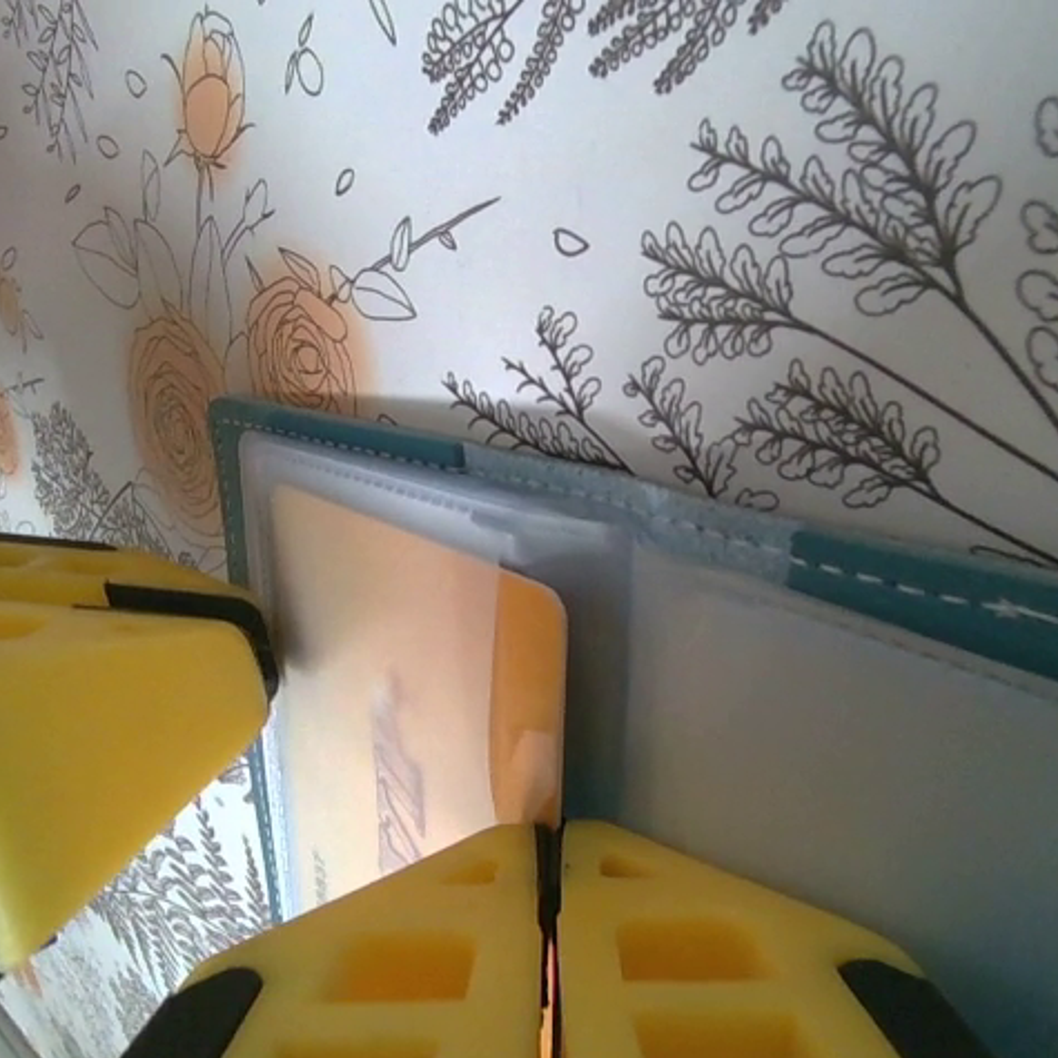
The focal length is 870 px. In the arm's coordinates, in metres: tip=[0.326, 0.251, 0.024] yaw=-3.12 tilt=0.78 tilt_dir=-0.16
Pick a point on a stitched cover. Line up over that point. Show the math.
Stitched cover: at (976, 604)
Spot straight below the gripper: (598, 828)
Error right in the image: about 0.036 m
Error up in the image: about 0.036 m
Image right, in the arm's axes = (cos(yaw), sin(yaw)) = (cos(-3.12), sin(-3.12)) = (-1.000, -0.022)
Image up, in the arm's axes = (-sin(yaw), cos(yaw)) = (0.022, -1.000)
Move = error right * image right + error up * image up = 0.036 * (-1.000, -0.022) + 0.036 * (0.022, -1.000) = (-0.035, -0.037) m
Target = tip + move = (0.326, 0.251) + (-0.035, -0.037) = (0.291, 0.214) m
Length of the move = sqrt((-0.035)^2 + (-0.037)^2) = 0.051 m
Already lined up (within 0.02 m)? 0.051 >= 0.02, so no
